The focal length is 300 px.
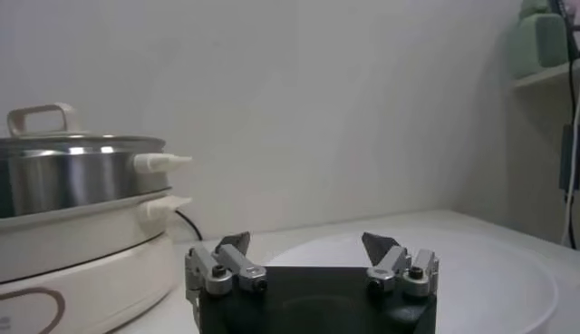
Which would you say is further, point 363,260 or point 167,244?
point 363,260

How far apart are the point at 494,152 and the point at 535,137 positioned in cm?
10.3

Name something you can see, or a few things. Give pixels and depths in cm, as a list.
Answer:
- steamer (82, 213): 30.6 cm

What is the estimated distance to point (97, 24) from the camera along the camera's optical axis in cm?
68.5

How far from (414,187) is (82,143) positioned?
2.115 ft

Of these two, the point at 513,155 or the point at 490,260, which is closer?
the point at 490,260

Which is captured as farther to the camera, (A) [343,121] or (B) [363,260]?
(A) [343,121]

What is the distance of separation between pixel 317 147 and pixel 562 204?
0.608 m

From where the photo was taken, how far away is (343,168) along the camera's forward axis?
2.293ft

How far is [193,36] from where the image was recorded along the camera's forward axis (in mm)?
683

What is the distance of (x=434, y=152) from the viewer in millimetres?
700

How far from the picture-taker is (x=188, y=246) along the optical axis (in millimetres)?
668

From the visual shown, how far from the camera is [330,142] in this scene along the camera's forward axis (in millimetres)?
694

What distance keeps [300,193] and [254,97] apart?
0.803 feet

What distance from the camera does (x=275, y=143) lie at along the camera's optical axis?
69.3cm

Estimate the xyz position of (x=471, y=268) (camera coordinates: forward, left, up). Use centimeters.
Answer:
(36.3, -21.7, -11.9)

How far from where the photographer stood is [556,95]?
667 mm

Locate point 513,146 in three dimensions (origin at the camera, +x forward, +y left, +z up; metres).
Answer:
(0.703, -0.519, 0.056)
